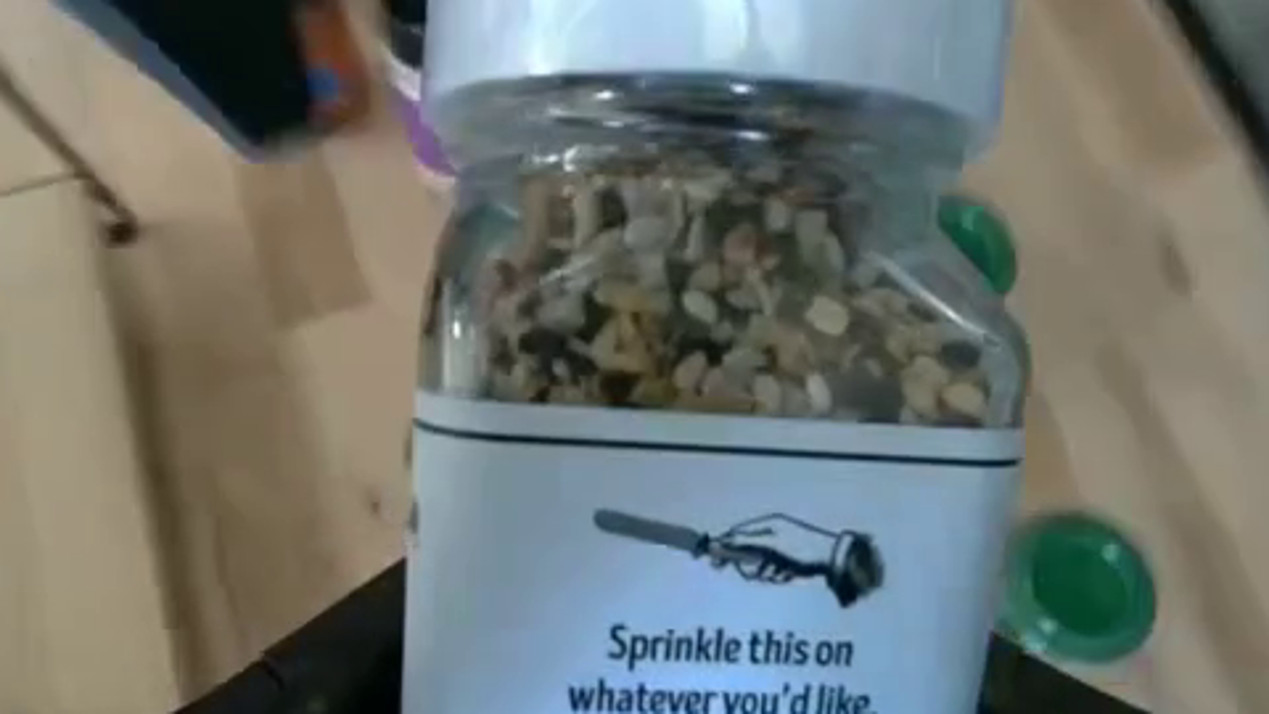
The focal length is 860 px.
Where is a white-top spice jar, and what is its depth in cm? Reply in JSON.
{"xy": [717, 432], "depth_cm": 5.6}
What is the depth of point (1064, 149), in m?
0.399
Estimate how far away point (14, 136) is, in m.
0.417
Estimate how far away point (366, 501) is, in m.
0.366
